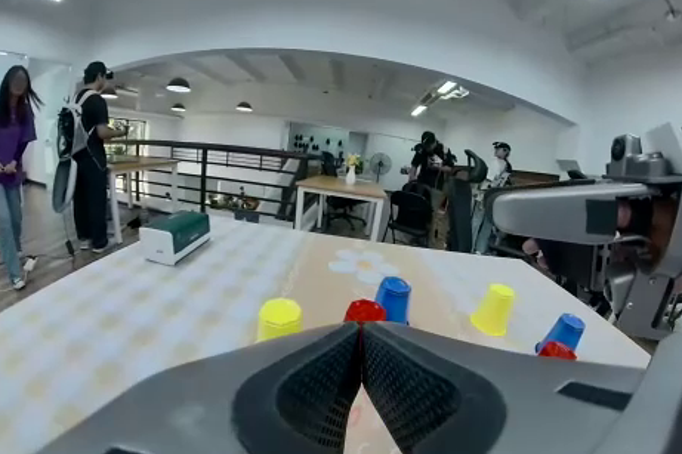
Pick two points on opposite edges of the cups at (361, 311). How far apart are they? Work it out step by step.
Real span ≈ 4.7 cm
Edge pixels: (346, 311), (385, 311)
Apparent span = 385 - 346 = 39 px
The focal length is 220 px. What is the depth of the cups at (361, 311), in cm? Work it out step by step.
Depth = focal length * real span / apparent span = 220 * 4.7 / 39 = 26.5 cm
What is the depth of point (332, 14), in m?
1.890
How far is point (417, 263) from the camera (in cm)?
60.2
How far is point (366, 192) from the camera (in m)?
1.921
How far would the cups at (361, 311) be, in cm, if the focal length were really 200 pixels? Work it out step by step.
Depth = focal length * real span / apparent span = 200 * 4.7 / 39 = 24.1 cm
